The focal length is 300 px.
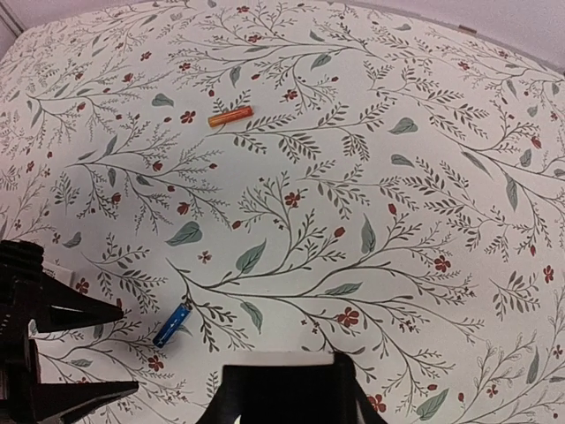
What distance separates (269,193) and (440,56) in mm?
270

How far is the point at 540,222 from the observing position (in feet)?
0.744

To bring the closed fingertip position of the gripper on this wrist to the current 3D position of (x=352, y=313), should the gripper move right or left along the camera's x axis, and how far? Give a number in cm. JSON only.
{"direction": "right", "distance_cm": 5.2}

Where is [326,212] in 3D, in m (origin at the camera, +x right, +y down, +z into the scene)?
(0.035, 0.001, 0.247)

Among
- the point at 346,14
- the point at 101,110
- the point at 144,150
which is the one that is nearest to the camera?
the point at 144,150

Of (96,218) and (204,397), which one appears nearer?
(204,397)

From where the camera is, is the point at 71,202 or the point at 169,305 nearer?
the point at 169,305

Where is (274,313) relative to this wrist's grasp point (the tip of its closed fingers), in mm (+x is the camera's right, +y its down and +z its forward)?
(-8, 26, 130)

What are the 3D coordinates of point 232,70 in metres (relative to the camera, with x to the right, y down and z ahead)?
(-0.057, -0.156, 0.308)

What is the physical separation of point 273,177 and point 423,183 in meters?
0.134

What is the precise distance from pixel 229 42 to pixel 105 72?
0.178 meters

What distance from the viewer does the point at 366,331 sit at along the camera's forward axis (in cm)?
21.3

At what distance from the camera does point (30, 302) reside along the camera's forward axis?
0.294ft

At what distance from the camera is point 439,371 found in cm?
19.6

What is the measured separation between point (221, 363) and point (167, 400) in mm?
61

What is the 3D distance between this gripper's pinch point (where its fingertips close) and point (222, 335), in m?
0.143

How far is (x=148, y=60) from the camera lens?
33.0 centimetres

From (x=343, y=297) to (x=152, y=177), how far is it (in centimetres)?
20.5

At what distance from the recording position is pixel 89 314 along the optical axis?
19.2 centimetres

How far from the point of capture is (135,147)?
0.284m

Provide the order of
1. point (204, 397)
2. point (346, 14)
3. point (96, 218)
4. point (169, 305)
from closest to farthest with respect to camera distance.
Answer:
point (204, 397) < point (169, 305) < point (96, 218) < point (346, 14)

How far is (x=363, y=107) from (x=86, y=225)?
302 mm

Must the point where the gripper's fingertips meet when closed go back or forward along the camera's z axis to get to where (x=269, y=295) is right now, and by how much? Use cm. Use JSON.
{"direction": "forward", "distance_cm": 13.5}

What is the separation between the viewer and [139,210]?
0.260 meters

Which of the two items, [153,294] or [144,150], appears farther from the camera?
[144,150]

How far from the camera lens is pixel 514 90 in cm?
28.0

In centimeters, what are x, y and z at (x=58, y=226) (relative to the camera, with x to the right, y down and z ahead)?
(-24.2, 1.7, 26.2)
